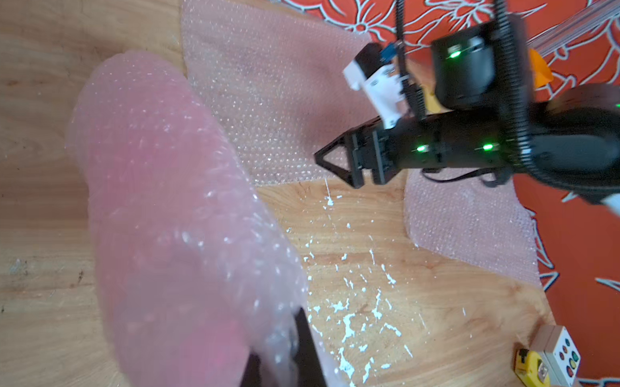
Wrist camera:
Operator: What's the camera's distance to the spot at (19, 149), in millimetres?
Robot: About 229 millimetres
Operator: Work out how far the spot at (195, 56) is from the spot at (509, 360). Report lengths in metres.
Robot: About 0.691 metres
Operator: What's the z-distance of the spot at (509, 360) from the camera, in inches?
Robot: About 20.4 inches
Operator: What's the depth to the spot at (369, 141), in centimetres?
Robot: About 30.4 centimetres
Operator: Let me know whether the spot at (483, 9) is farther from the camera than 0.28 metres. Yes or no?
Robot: Yes
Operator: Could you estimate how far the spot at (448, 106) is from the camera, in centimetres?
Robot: About 25.7 centimetres
